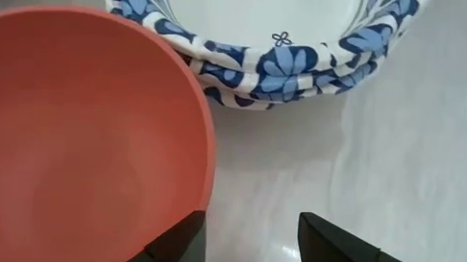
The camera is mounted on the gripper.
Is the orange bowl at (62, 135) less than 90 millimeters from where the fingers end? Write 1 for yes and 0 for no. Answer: 0
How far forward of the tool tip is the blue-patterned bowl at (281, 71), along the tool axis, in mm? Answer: About 59 millimeters.
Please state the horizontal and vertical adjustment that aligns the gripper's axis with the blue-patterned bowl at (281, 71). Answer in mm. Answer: 17 millimeters to the right; 49 millimeters up.
